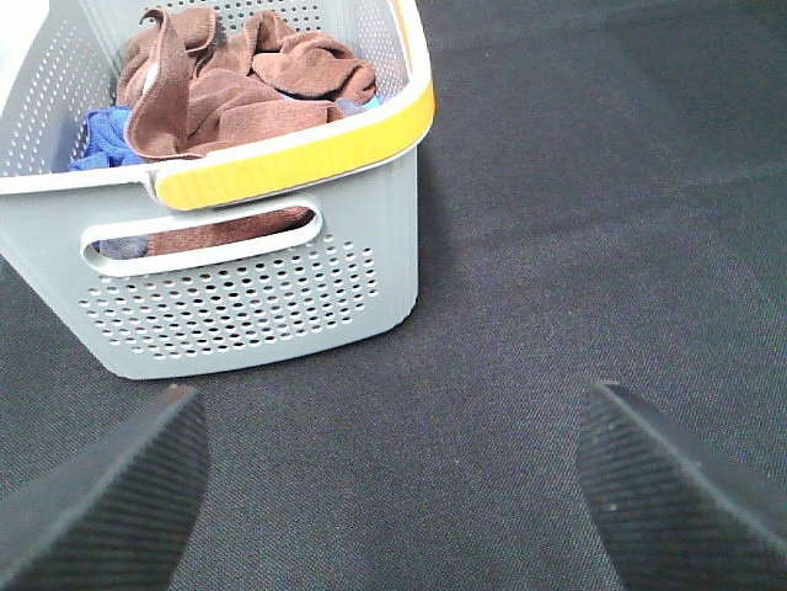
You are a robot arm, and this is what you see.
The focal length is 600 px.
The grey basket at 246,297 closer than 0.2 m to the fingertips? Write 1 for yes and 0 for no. 0
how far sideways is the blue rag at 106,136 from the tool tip It comes to 0.219 m left.
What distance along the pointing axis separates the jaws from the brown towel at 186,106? About 0.328 m.
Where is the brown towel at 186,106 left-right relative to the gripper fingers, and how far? Probably 0.135 m left.
